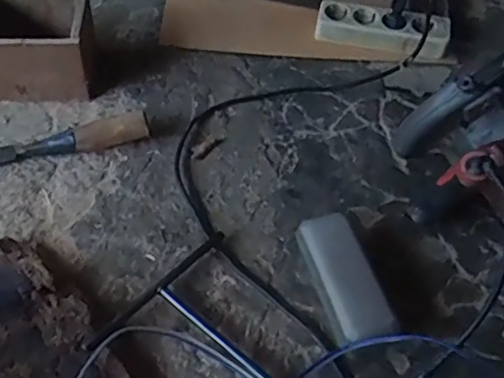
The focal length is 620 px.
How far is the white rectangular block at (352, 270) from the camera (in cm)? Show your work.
Edge pixels: (319, 217), (370, 338)
Actual size ≈ 13.6 cm
Apparent size = sqrt((370 - 319)^2 + (338 - 217)^2) = 131 px
Depth = focal length * actual size / apparent size = 620 * 13.6 / 131 = 64.4 cm
